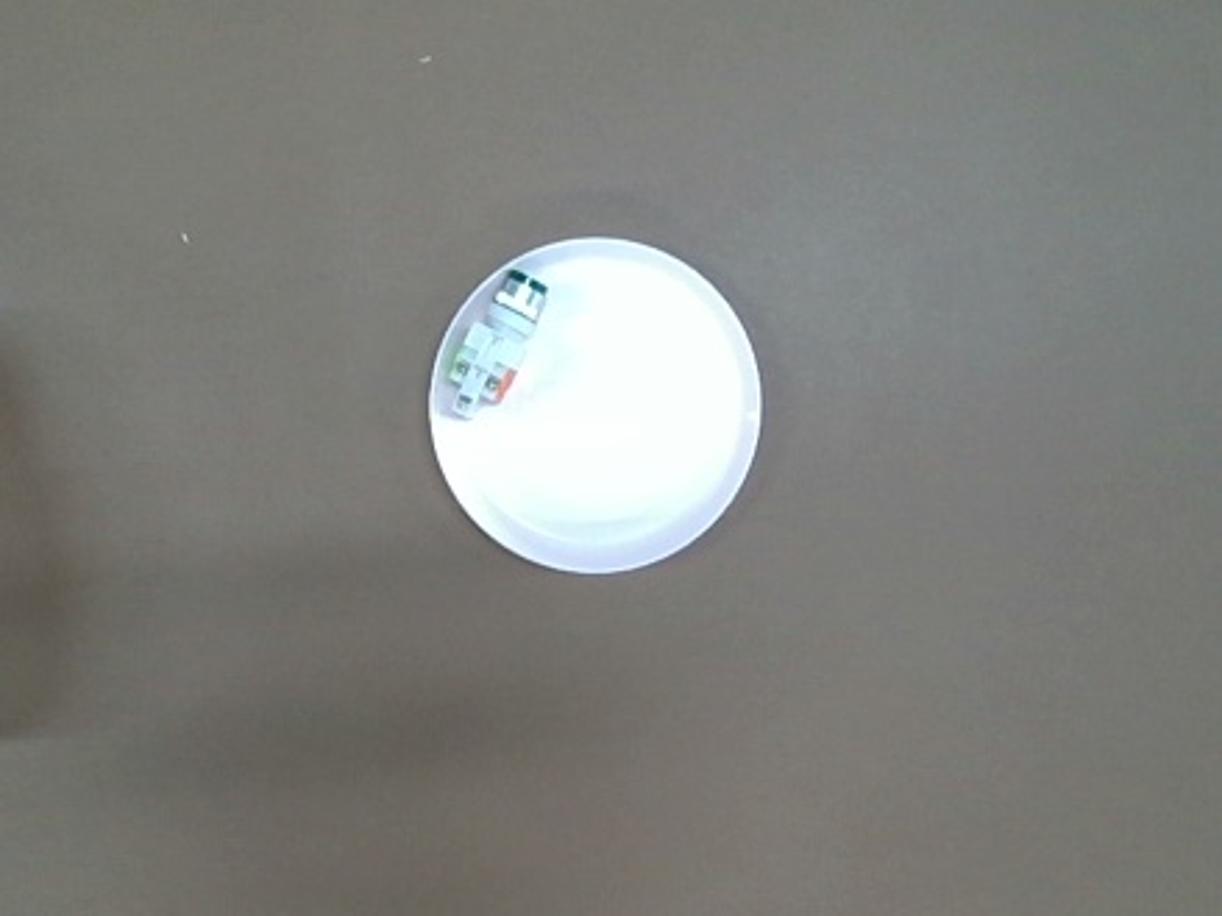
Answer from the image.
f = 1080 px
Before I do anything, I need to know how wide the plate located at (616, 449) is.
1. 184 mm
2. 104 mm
1. 184 mm
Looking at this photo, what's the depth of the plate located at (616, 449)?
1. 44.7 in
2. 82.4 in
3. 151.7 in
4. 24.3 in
4. 24.3 in
